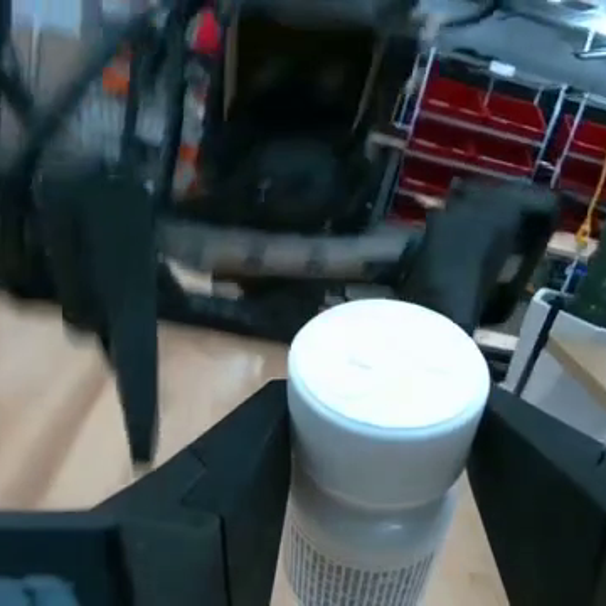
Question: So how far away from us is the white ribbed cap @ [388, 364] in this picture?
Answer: 0.091 metres.

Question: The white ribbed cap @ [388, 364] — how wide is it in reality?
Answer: 0.031 metres.

